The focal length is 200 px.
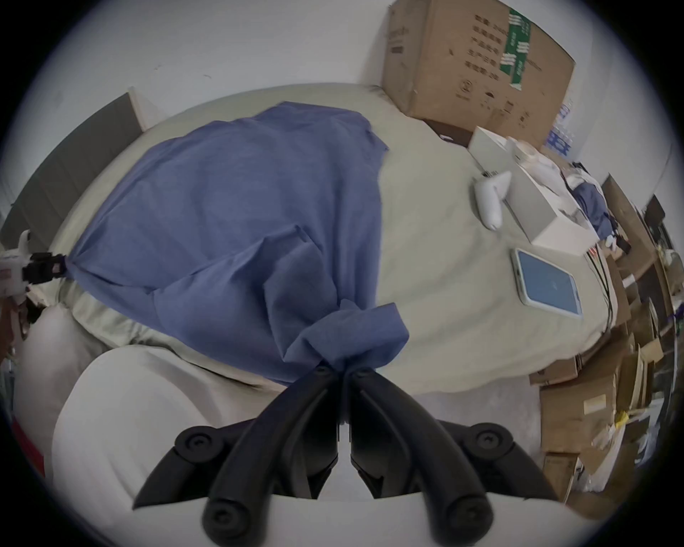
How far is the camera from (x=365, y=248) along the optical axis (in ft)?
0.594

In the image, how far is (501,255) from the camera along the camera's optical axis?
0.640 feet

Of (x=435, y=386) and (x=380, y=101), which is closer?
(x=435, y=386)

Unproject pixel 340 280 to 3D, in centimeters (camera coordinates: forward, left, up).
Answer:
(16.2, 0.1, -0.5)

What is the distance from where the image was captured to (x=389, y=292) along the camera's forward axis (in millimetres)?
163

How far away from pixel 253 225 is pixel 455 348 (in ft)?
0.708

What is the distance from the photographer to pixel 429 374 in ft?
0.436

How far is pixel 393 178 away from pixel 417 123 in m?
0.313

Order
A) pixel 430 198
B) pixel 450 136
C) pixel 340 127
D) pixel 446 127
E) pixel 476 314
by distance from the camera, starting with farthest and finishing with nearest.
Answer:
pixel 446 127
pixel 450 136
pixel 340 127
pixel 430 198
pixel 476 314

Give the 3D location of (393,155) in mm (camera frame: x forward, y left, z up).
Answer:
(285, -82, 190)

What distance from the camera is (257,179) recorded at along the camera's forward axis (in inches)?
8.85

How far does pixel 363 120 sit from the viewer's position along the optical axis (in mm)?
327

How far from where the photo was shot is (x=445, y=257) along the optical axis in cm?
18.6

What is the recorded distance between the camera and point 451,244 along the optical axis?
0.196 m

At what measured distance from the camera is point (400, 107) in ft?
1.532

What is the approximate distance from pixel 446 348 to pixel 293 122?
42.9 centimetres

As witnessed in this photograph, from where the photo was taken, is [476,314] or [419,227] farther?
[419,227]

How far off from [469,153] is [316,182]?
36.5cm

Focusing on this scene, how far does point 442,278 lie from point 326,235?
0.375 feet

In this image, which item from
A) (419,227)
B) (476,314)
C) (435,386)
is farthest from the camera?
(419,227)

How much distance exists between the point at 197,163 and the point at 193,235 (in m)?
0.169

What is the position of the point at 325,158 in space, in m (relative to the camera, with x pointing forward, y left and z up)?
(0.246, 0.023, 0.155)
